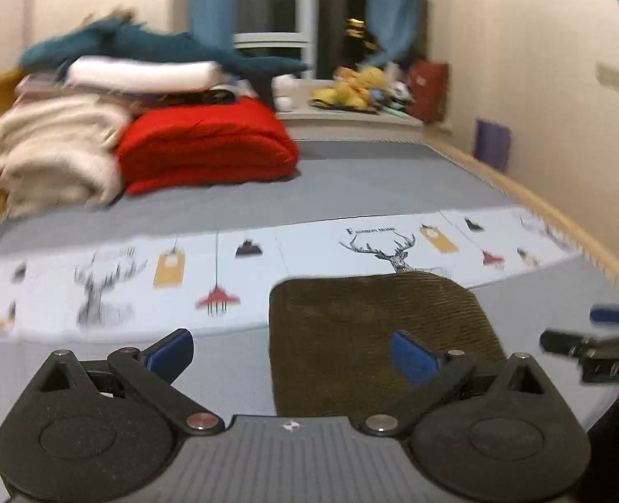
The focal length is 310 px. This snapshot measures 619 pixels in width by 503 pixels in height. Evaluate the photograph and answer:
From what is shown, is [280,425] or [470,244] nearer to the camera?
[280,425]

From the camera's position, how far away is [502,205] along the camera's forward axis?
0.918 m

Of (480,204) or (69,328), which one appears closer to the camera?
(69,328)

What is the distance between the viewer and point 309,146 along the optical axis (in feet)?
4.543

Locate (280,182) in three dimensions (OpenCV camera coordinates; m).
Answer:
(-0.096, -0.230, 0.992)

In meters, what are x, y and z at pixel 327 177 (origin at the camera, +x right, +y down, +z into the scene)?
(0.065, -0.257, 1.039)

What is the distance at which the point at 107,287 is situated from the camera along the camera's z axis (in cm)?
50.8

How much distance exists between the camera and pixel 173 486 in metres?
0.038

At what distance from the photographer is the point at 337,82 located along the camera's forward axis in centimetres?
168.4

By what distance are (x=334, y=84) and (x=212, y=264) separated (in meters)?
1.653

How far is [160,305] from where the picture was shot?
48.4cm

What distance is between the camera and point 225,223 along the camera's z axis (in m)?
0.739

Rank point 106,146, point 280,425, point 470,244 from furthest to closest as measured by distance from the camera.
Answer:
point 106,146 > point 470,244 > point 280,425

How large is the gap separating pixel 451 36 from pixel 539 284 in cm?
151.8

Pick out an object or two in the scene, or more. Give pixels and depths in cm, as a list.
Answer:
- printed cloth strip [311, 252]: 64.5 cm

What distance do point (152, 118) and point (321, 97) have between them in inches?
45.04

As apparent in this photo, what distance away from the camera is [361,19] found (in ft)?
5.956

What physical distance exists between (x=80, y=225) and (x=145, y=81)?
1.701ft
